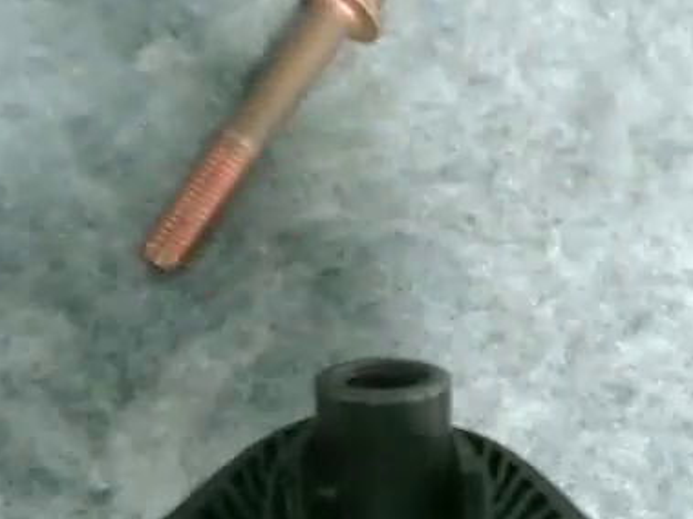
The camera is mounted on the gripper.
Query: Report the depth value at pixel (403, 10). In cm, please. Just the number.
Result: 18.2
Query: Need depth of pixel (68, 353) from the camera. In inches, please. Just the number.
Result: 6.0
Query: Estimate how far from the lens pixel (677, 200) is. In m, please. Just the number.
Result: 0.182
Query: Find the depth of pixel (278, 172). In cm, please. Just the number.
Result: 16.8
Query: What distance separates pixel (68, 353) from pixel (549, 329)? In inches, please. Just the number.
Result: 3.7
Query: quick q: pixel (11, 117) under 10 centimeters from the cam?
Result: Nope.
